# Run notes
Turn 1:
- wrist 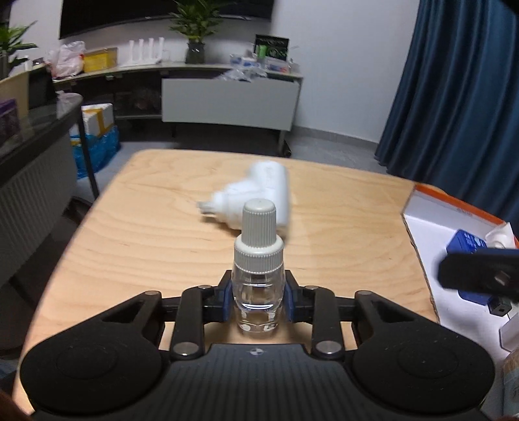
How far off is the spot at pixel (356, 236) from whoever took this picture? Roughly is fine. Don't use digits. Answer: twenty-five centimetres
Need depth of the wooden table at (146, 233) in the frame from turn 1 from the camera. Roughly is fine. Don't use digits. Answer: twenty-one centimetres
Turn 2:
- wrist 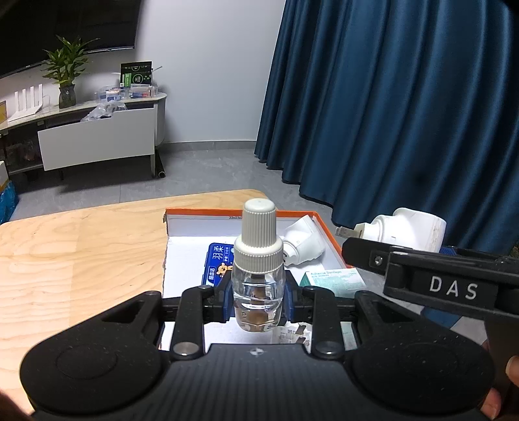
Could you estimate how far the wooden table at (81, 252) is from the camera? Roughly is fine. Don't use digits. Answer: twenty-eight centimetres
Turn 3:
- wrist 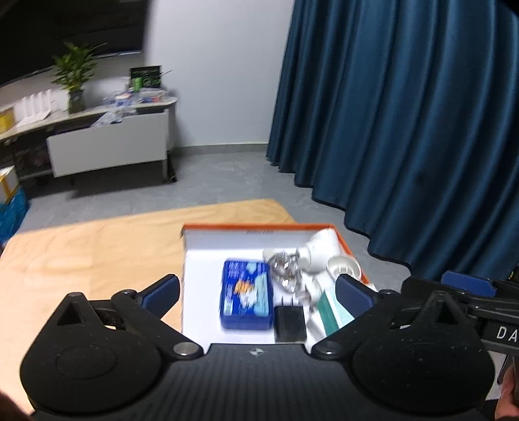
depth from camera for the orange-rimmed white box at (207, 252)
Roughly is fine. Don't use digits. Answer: thirty-five centimetres
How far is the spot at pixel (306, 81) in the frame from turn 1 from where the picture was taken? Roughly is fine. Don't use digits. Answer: one hundred thirty-two centimetres
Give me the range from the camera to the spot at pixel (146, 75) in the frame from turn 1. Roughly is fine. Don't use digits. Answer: ninety-five centimetres
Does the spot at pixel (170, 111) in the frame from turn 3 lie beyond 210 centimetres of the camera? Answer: no
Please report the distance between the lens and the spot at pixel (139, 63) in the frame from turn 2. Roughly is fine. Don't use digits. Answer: one hundred three centimetres
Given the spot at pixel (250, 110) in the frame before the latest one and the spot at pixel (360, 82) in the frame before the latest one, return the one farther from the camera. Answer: the spot at pixel (250, 110) in the frame before the latest one
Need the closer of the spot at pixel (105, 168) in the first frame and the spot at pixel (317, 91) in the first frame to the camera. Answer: the spot at pixel (105, 168) in the first frame
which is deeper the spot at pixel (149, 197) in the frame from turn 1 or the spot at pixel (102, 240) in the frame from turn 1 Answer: the spot at pixel (149, 197) in the frame from turn 1
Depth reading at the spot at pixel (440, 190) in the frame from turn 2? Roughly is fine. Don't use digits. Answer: sixty-eight centimetres
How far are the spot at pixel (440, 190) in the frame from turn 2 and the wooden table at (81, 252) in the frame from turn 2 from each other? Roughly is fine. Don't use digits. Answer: ninety-eight centimetres
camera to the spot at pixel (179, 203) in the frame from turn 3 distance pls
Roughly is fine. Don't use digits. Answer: one hundred fourteen centimetres
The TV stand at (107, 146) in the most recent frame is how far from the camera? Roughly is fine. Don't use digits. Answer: ninety-one centimetres
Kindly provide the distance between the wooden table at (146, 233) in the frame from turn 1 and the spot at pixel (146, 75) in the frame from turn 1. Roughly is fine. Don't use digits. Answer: one hundred fifteen centimetres
